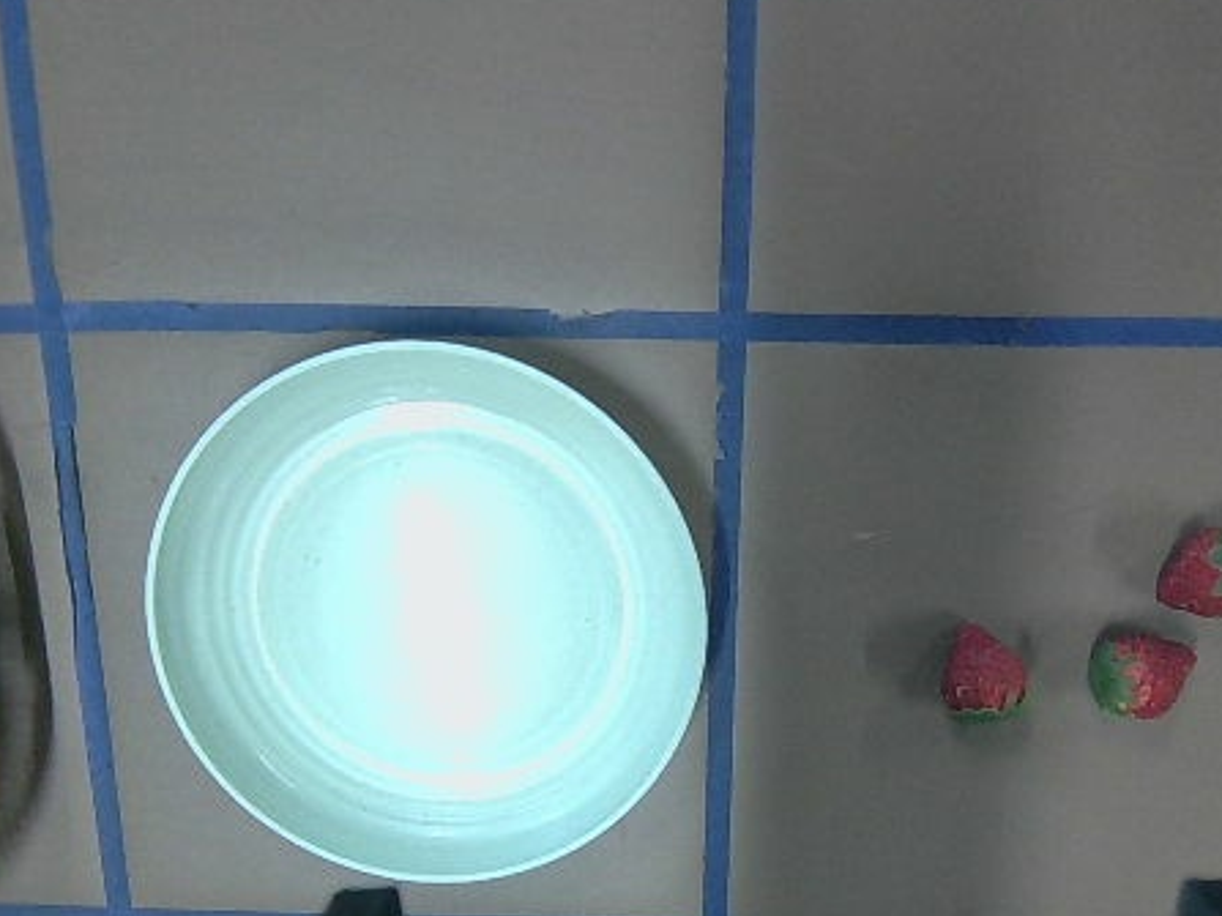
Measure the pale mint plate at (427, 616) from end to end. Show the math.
True span ≈ 19.6 cm
Edges: (172, 485), (678, 738)
Apparent span = √((678 - 172)² + (738 - 485)²) = 566 px
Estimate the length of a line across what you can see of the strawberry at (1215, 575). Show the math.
True span ≈ 3.0 cm
Edges: (1215, 529), (1215, 616)
Apparent span = 616 - 529 = 87 px
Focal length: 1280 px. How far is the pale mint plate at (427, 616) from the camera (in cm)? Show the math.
Depth = focal length · true span / apparent span = 1280 · 19.6 / 566 = 44.3 cm
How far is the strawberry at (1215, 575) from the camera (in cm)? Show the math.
Depth = focal length · true span / apparent span = 1280 · 3.0 / 87 = 44.1 cm
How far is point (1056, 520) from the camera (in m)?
0.460
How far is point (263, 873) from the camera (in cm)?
50.4
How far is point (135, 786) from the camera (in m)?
0.494
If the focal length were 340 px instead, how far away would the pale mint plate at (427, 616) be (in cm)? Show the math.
Depth = focal length · true span / apparent span = 340 · 19.6 / 566 = 11.8 cm
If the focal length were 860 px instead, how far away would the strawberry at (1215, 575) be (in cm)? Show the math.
Depth = focal length · true span / apparent span = 860 · 3.0 / 87 = 29.7 cm
